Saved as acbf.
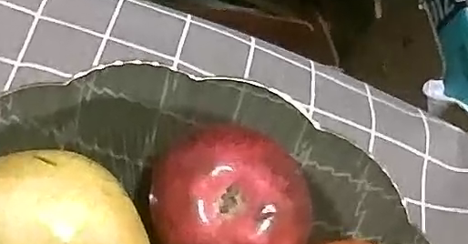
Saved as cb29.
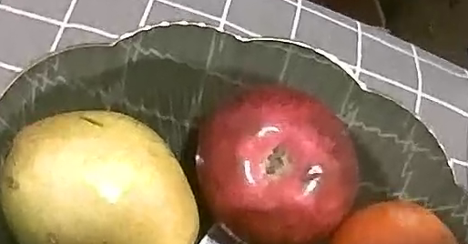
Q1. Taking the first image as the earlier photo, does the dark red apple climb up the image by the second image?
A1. yes

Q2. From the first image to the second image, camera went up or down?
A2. down

